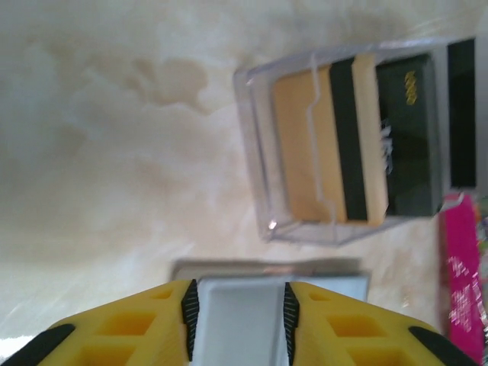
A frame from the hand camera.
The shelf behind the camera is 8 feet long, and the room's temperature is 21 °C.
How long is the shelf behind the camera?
The shelf behind the camera is 8 feet long.

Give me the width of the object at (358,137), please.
~5.8 centimeters

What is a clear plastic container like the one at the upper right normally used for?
Holding and storing small items

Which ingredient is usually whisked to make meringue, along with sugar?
Egg whites

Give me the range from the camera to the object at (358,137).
~15.8 centimeters

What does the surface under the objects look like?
It is a pale, cream-coloured surface with mottled brownish patches, a bit like marble.

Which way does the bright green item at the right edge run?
The item at the right edge is bright pink, not green, and it runs roughly up and down the photo.

